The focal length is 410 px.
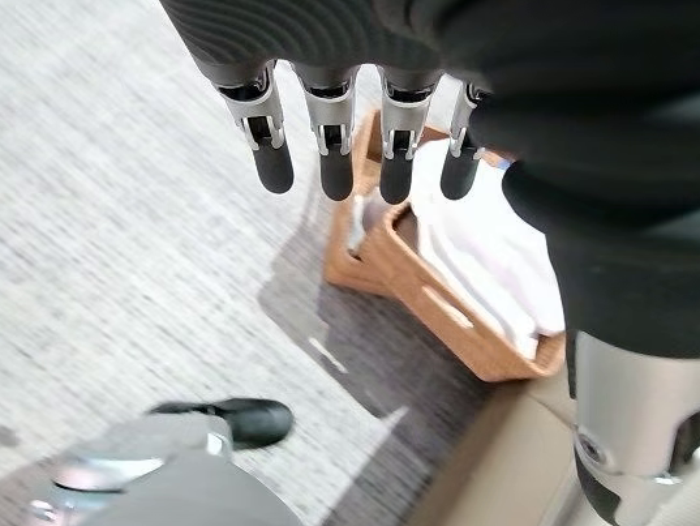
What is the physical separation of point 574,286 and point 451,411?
63.3 cm

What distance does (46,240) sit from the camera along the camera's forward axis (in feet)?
1.824

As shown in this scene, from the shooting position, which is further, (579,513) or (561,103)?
(579,513)

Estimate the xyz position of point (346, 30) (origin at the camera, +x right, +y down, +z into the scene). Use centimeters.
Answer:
(-0.1, -4.3, 7.6)

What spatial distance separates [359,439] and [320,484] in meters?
0.082

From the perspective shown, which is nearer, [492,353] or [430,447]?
[492,353]

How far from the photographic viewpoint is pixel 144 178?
0.616 m

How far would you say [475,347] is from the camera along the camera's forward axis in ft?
1.581

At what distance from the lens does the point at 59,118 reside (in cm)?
60.8

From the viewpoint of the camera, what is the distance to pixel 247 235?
0.633m

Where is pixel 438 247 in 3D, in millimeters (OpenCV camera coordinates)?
(104, -18, 472)

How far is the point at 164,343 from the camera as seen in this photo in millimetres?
557

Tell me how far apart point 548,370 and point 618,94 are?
466 millimetres

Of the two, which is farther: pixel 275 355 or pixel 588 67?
pixel 275 355

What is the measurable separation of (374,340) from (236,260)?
0.248 meters

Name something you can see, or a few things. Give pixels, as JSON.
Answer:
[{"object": "basket", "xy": [417, 278]}]

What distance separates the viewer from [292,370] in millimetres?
590

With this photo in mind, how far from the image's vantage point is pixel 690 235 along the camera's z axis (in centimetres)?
4.8
